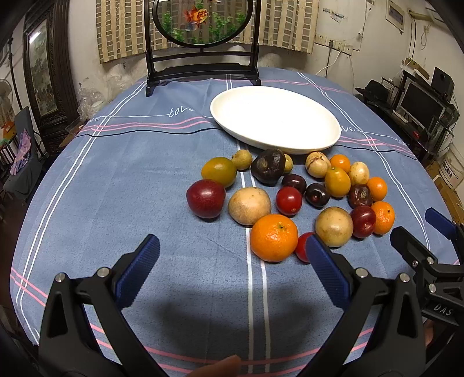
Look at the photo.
Q: Suppose the fingers open to 2 cm. Is the red plum too wide to slip between them?
A: yes
Q: how far and which way, in camera directions (left/right, up/down, forward/back), is the tan round fruit near 249,205 from the empty white oval plate near 275,117? (in cm)
A: left 7.3 cm; down 15.7 cm; back 16.5 cm
Q: To reach where the tan round fruit near 249,205 sits, must the black-framed round goldfish screen move closer to the camera or farther from the camera?
A: closer
Q: The orange mandarin is fixed. To meet it, should the black-framed round goldfish screen go farther from the camera or closer to the camera? Reply with one of those two words.
A: closer
Q: Which way, left or right, should the orange mandarin be dragged across the image to reach the black-framed round goldfish screen?
A: left
Q: Relative to where the orange mandarin is in the frame, is the black-framed round goldfish screen up or down?
A: up
Q: With respect to the camera, is the empty white oval plate near 275,117 moved farther or closer when it's brought to the red plum?
A: closer
Q: Image-space vertical direction of the empty white oval plate near 275,117 relative to the red plum: up or down?
A: up
